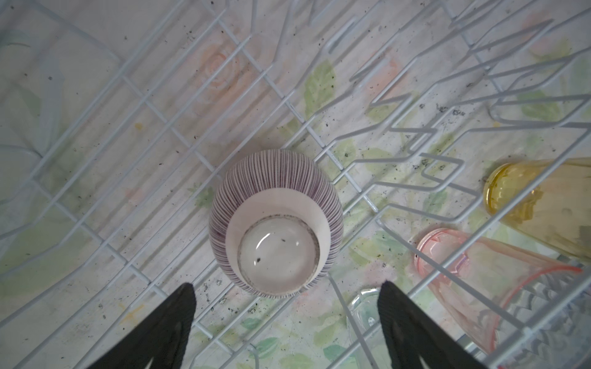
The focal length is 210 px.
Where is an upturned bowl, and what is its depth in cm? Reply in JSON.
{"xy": [274, 220], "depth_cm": 11.9}
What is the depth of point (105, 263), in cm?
20.2
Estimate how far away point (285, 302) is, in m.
0.22
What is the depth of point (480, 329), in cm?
14.3
